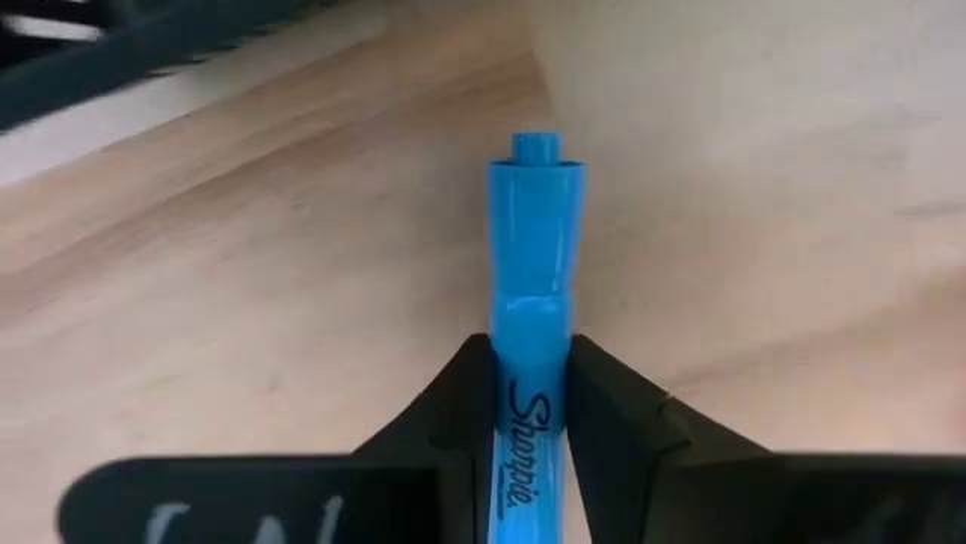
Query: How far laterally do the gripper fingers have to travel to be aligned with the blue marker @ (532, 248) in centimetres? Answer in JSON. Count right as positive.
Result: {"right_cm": -0.2}
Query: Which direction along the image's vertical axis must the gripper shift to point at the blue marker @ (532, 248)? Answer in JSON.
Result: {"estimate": "up"}
